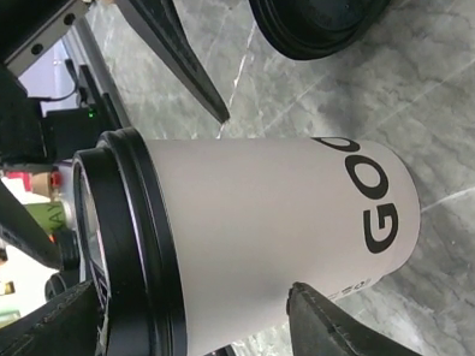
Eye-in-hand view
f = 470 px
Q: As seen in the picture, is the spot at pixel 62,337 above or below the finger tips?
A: below
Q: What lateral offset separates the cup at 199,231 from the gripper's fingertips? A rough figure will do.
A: right 2 mm
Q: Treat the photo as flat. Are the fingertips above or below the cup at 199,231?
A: below
